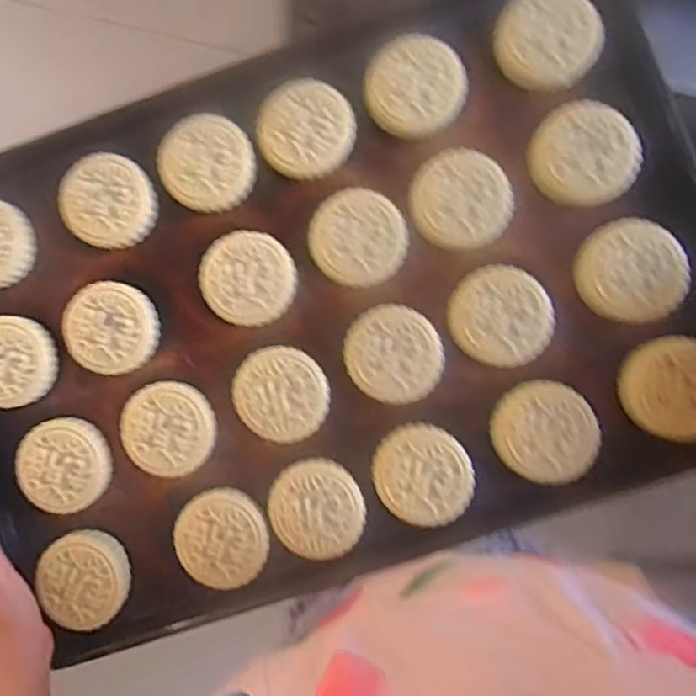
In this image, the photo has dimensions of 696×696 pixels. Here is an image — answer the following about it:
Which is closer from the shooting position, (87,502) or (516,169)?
(87,502)

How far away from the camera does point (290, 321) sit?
528 millimetres

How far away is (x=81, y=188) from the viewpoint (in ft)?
1.603

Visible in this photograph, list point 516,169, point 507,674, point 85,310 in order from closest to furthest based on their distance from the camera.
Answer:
point 507,674 < point 85,310 < point 516,169

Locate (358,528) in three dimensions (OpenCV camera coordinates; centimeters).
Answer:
(0.4, 13.4, 51.0)

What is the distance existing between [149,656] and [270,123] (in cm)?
74.7

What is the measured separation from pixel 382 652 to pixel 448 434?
0.207 m

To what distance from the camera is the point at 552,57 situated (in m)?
0.510

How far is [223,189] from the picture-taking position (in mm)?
499

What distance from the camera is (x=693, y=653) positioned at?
291mm

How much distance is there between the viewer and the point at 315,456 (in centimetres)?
53.0

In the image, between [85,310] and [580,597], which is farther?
[85,310]

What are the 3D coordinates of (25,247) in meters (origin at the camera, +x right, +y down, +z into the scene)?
(-0.261, -0.082, 0.498)

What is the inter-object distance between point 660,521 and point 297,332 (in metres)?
1.203

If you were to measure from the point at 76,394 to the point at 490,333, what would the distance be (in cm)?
33.1

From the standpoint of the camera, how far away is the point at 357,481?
0.534 metres

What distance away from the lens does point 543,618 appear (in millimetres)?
322

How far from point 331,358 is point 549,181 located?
21.3cm

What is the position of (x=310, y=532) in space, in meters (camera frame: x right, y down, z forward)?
(-0.031, 0.137, 0.503)

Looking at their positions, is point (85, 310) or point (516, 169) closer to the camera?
point (85, 310)

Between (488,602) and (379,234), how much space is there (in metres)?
0.270

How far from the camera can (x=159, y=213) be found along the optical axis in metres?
0.522

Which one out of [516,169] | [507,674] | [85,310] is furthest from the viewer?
[516,169]
